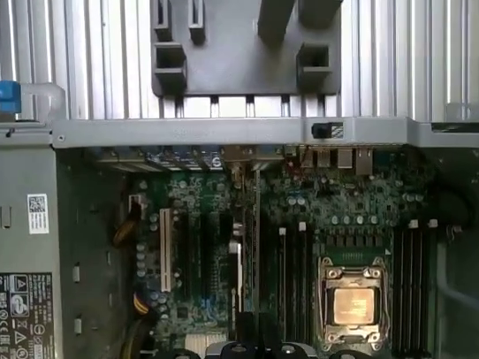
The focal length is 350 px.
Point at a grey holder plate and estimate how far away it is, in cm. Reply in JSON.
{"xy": [232, 62], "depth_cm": 37.7}
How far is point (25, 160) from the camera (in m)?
0.221
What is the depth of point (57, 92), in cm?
24.9
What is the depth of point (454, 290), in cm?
34.7
